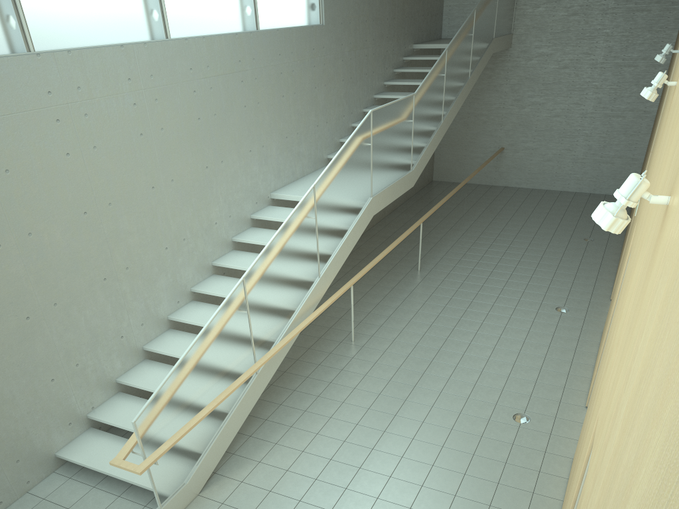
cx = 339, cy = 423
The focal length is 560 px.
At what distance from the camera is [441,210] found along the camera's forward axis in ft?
40.4

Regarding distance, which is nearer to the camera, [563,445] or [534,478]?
[534,478]

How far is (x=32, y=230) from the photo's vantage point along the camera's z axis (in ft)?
16.0

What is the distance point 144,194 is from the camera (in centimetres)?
591

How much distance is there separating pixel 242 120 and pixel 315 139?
1.99 metres

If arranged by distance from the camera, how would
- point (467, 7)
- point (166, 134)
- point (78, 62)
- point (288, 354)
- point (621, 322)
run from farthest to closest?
1. point (467, 7)
2. point (288, 354)
3. point (166, 134)
4. point (78, 62)
5. point (621, 322)

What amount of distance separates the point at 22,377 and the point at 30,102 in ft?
7.53

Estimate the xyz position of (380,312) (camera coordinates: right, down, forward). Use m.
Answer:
(0.61, -1.64, 8.37)

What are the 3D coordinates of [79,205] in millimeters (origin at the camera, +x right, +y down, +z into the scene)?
(-2420, -2021, 5237)

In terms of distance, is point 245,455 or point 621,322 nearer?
point 621,322

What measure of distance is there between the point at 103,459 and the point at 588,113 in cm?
1234

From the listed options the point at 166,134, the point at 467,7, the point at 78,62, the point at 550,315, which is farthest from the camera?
the point at 467,7

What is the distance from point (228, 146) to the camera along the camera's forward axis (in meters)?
6.93

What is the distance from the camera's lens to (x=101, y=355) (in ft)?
19.4

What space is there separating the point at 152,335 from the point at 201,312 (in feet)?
2.10

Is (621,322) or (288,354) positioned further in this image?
(288,354)

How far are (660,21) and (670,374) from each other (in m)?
13.8

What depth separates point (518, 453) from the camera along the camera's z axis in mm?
5676

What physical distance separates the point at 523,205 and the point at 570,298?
190 inches

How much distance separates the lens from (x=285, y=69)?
761cm

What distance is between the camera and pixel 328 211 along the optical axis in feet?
21.0

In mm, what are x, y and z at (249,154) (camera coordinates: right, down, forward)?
(-1172, -3510, 7348)

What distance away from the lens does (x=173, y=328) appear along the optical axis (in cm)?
681
